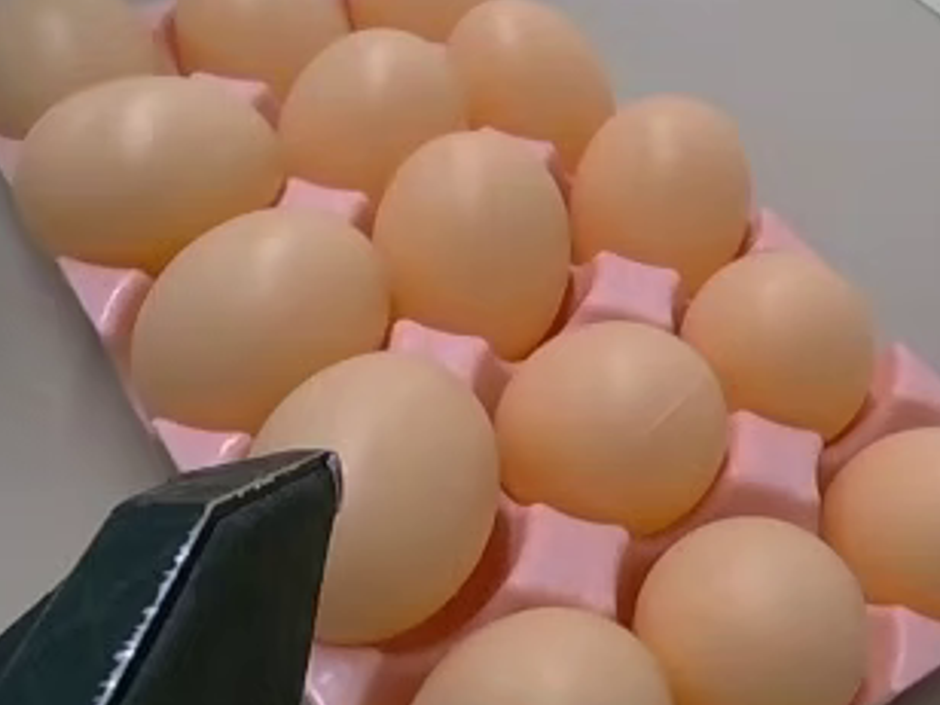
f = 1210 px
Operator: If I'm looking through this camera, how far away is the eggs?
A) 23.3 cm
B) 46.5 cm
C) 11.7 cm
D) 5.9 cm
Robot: A)
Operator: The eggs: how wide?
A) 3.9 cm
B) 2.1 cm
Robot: A)
